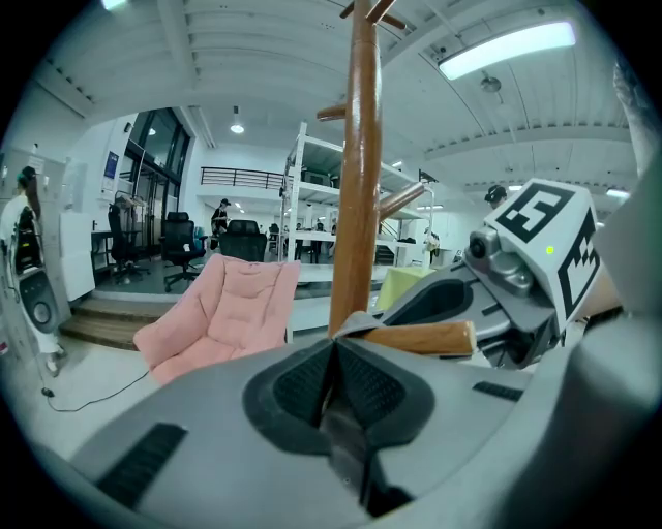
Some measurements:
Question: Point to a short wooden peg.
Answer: x=420, y=338

